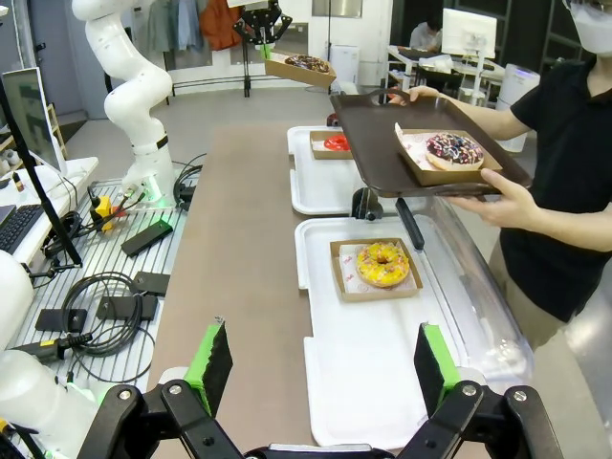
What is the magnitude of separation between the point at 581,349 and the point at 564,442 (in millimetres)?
564

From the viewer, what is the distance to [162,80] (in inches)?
33.05

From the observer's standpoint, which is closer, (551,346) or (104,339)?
(104,339)

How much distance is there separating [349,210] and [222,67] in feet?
11.853

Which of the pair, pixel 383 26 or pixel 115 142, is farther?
pixel 383 26

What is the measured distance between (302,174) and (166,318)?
495 millimetres

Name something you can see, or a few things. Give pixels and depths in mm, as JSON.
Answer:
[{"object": "yellow donut", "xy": [383, 263], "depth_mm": 611}]

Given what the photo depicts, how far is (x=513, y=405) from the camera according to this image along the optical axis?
3.34 inches

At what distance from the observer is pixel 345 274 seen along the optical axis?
617 millimetres

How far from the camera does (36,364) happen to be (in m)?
0.374

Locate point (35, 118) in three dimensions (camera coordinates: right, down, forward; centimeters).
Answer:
(-83.7, -37.2, 78.7)

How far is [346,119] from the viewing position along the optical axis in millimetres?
699

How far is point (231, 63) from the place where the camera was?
3586 mm

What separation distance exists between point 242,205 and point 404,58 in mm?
2546

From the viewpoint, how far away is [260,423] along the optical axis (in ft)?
1.375

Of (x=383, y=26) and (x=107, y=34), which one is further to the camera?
(x=383, y=26)

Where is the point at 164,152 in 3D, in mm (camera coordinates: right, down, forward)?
(-437, -265, 985)

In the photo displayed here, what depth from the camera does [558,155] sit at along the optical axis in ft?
1.529
